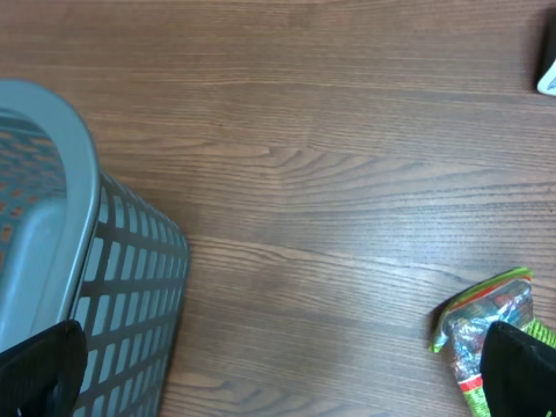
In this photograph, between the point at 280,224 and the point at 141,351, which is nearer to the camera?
the point at 141,351

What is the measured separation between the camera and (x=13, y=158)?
1.144 ft

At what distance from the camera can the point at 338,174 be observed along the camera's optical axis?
1.513 feet

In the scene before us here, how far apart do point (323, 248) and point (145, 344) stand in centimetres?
21.8

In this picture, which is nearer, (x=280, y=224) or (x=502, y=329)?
(x=502, y=329)

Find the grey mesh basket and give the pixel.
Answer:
(80,232)

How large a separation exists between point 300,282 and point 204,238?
0.132 meters

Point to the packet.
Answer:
(470,328)

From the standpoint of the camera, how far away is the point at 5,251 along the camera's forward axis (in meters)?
0.472

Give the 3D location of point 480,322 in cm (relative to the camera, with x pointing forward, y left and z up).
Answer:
(37.3, -20.2, -11.4)

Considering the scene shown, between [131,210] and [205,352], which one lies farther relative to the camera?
[205,352]

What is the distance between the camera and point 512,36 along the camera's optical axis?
0.461m

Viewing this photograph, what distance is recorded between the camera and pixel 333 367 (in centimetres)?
42.1

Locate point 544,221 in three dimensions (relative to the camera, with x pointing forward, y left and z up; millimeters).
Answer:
(415, -298, -15)

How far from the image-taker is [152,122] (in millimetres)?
516

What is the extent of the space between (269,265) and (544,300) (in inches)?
11.99

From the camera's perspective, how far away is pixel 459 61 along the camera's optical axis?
1.525 feet

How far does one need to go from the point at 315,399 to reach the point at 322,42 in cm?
44.2

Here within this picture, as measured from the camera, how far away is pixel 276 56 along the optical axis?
19.90 inches
